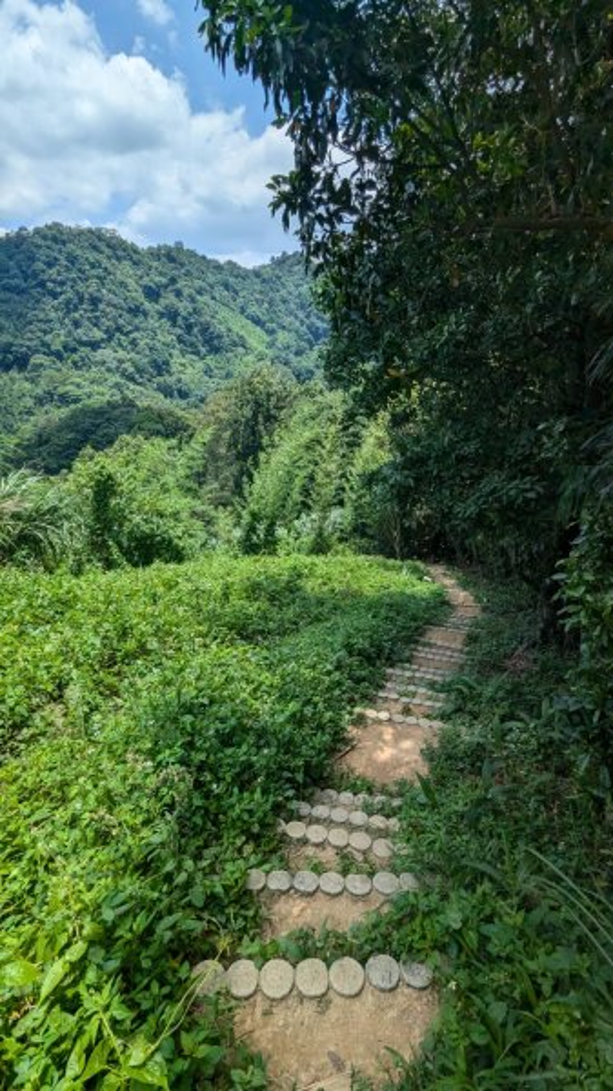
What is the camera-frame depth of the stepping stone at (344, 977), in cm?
191.8
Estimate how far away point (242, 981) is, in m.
1.904
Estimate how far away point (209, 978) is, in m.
1.878
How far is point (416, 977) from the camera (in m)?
1.925
